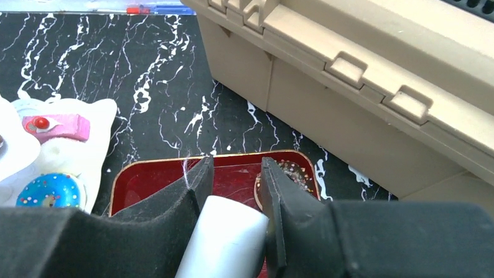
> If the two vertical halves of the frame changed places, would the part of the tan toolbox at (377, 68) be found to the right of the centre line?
no
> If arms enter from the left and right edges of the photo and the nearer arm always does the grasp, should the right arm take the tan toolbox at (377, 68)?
yes
